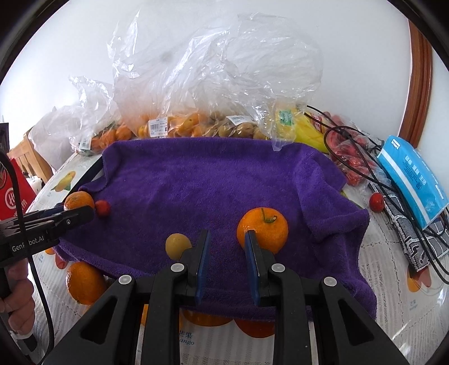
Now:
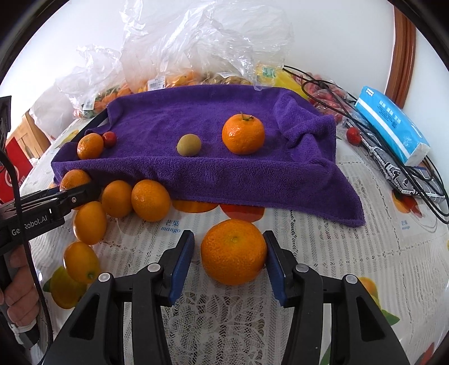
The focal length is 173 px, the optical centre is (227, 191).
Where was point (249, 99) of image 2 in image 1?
[265, 157]
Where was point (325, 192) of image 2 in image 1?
hidden
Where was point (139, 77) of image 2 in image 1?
[138, 116]
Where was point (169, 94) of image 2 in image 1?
[171, 146]
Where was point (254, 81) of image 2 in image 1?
[273, 137]
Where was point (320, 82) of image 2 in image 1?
[343, 129]
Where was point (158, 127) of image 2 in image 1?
[159, 195]
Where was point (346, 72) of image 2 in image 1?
[363, 108]
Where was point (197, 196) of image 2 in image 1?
[210, 313]
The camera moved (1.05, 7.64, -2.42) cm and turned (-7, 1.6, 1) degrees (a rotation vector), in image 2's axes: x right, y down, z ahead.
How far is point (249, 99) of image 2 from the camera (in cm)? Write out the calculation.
Same point in image 1: (265, 157)
Lens distortion: too large to triangulate
Depth by eye ~ 26.0 cm
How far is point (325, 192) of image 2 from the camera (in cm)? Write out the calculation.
Same point in image 1: hidden, so can't triangulate
Depth by eye ~ 12.4 cm
